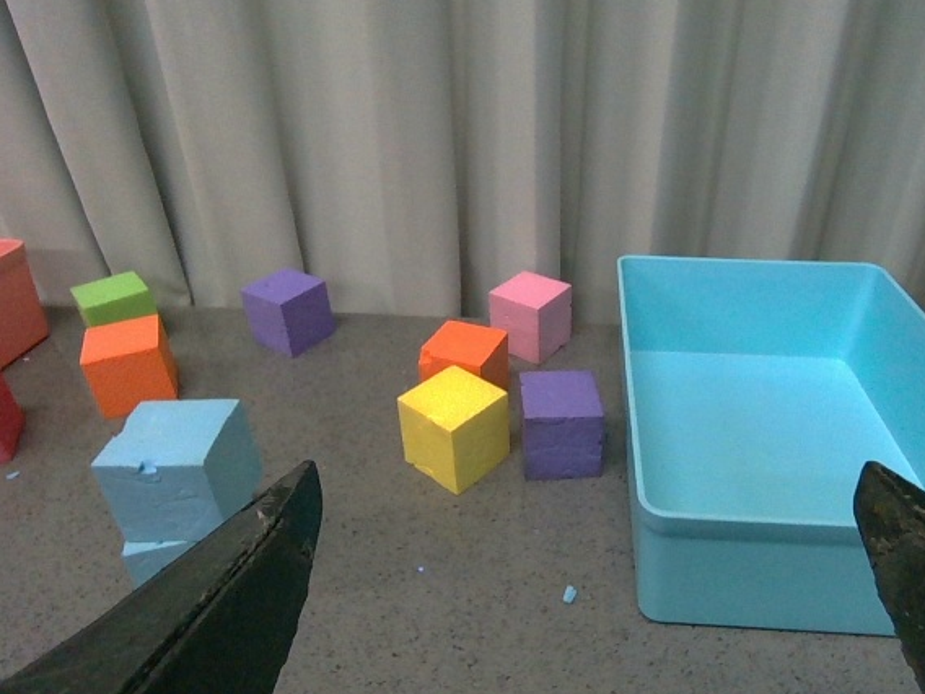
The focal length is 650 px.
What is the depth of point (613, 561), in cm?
42.7
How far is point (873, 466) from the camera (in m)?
0.10
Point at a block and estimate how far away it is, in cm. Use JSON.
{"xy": [453, 419], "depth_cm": 46.1}
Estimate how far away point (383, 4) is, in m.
0.56
